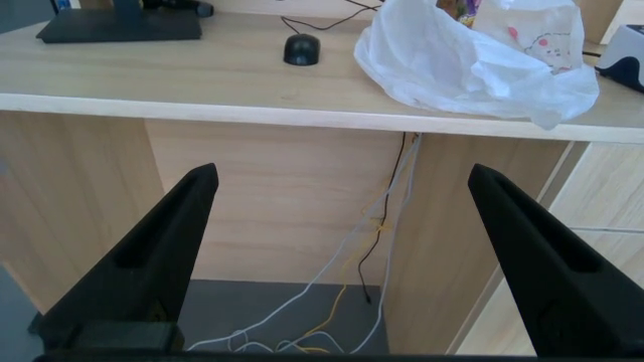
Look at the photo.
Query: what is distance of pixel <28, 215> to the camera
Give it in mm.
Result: 575 millimeters
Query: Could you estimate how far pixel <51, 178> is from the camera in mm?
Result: 602 millimeters
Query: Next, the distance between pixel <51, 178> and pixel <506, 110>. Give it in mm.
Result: 740 millimeters
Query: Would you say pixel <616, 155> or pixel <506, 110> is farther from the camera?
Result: Pixel <616, 155>
